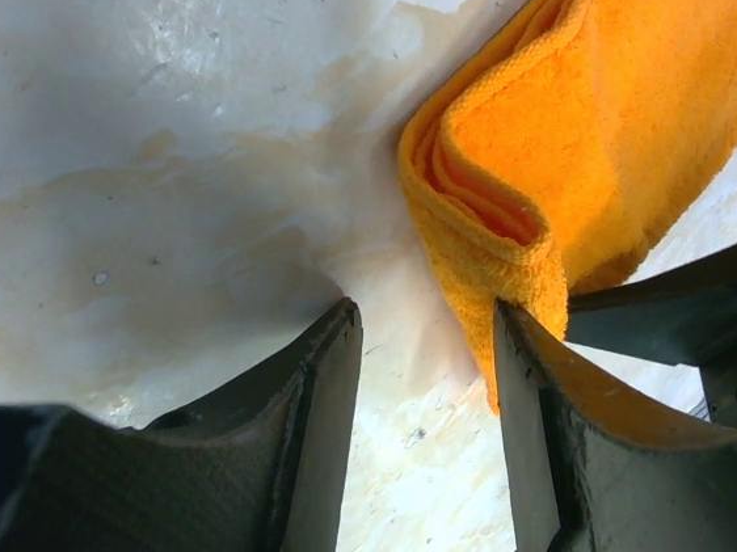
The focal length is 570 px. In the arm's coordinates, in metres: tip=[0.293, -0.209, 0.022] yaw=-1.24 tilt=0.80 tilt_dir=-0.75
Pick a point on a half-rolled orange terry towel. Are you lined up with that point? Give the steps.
Half-rolled orange terry towel: pixel (575, 138)
Going straight down, the gripper lands at: (387, 286)
Offset right in the picture: about 0.070 m
Offset up in the picture: about 0.029 m
Picture right, in the arm's axes = (cos(yaw), sin(yaw)) = (cos(-1.24), sin(-1.24)) = (0.325, -0.946)
Picture up, in the arm's axes = (-sin(yaw), cos(yaw)) = (0.946, 0.325)
Move = offset right * picture right + offset up * picture up = 0.070 * (0.325, -0.946) + 0.029 * (0.946, 0.325) = (0.050, -0.057) m
Target = tip + move = (0.293, -0.209) + (0.050, -0.057) = (0.343, -0.266) m
Distance to move = sqrt(0.050^2 + (-0.057)^2) = 0.076 m
Lined up (within 0.02 m)? 0.076 >= 0.02, so no
